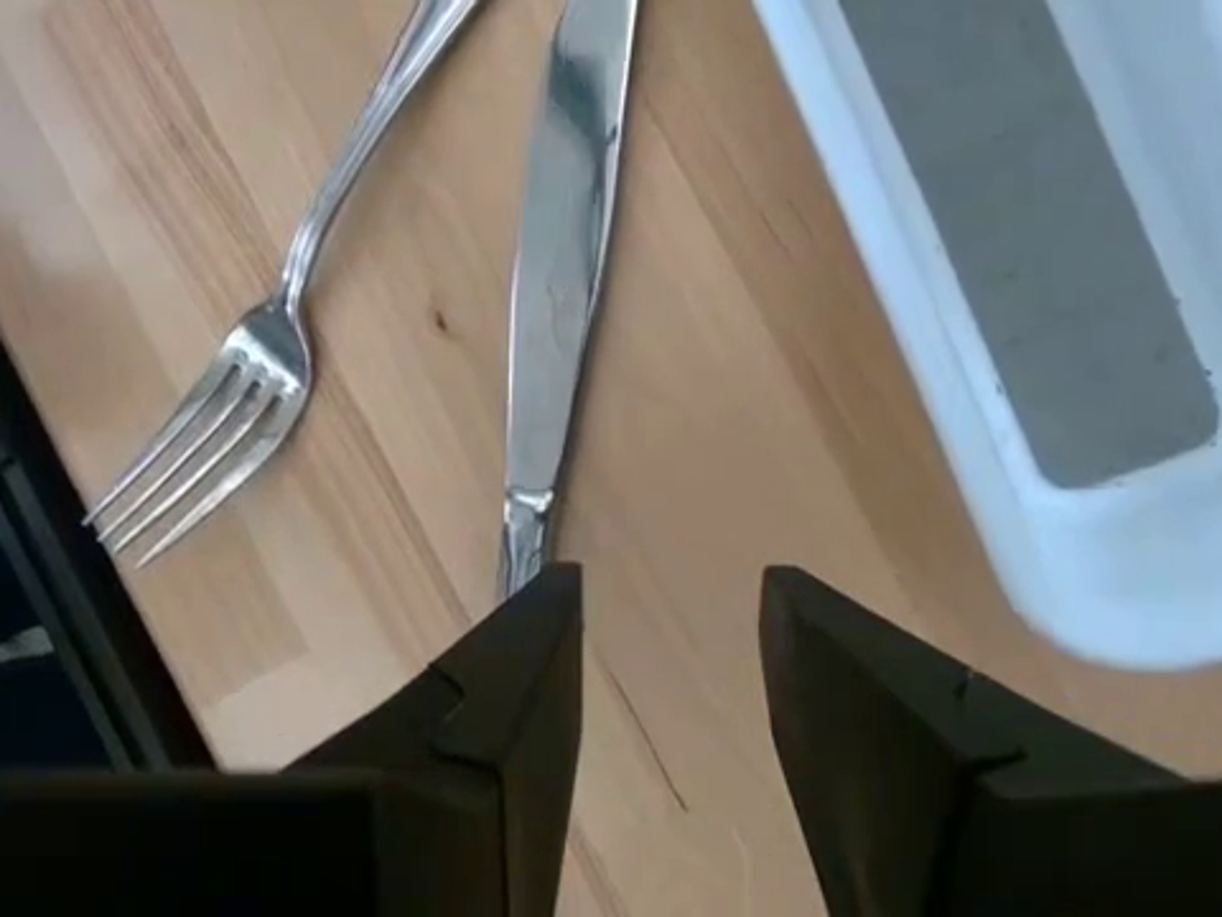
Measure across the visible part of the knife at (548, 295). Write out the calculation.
Physical size ≈ 1.9 cm
Endpoints: (513, 291), (597, 302)
Apparent size = √((597 - 513)² + (302 - 291)²) = 85 px
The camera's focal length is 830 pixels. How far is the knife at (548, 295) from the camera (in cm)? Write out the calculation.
Depth = focal length × physical size / apparent size = 830 × 1.9 / 85 = 18.6 cm
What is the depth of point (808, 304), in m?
0.170
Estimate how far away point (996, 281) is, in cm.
15.6
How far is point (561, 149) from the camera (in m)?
0.178
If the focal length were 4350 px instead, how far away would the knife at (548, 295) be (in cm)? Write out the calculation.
Depth = focal length × physical size / apparent size = 4350 × 1.9 / 85 = 97.2 cm
